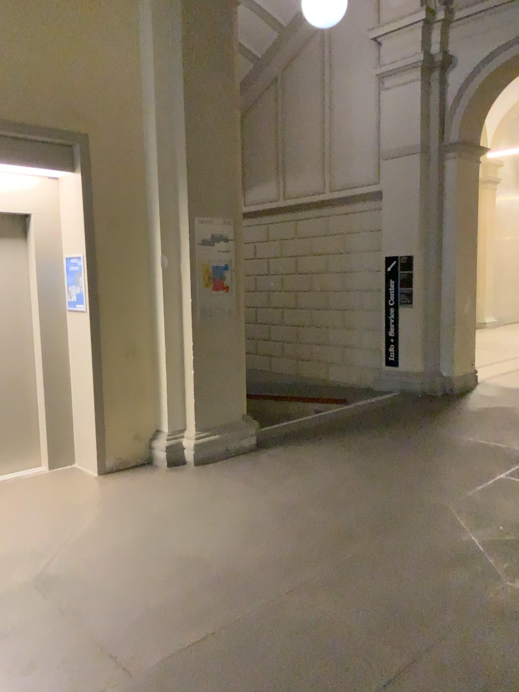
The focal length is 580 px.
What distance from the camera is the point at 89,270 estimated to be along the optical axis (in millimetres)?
4566

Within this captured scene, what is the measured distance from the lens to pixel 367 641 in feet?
8.11

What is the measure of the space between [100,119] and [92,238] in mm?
931

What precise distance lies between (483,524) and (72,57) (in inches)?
173

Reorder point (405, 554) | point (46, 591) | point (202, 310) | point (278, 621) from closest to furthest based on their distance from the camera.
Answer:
point (278, 621) < point (46, 591) < point (405, 554) < point (202, 310)

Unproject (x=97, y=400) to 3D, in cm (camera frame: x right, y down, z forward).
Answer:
(-132, 45, 467)

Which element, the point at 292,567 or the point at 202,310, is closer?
the point at 292,567

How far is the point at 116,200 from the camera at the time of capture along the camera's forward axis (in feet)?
15.2

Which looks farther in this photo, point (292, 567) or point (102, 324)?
point (102, 324)

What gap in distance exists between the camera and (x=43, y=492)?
14.1 ft

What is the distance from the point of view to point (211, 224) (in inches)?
196

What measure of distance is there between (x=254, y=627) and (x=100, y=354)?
8.76 feet

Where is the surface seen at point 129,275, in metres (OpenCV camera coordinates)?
(-1.10, -0.57, 4.83)

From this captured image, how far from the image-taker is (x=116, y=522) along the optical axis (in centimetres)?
373

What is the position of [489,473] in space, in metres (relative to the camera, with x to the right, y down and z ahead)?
(1.74, 0.98, 4.40)

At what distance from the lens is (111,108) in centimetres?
459

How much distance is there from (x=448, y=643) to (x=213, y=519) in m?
1.70

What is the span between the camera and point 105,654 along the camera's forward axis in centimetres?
241

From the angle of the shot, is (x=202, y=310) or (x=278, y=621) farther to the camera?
(x=202, y=310)

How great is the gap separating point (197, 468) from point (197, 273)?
5.33 feet

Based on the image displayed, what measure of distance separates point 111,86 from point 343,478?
141 inches

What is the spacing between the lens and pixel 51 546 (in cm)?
340

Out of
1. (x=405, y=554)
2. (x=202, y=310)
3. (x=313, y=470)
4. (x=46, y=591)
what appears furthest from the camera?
(x=202, y=310)
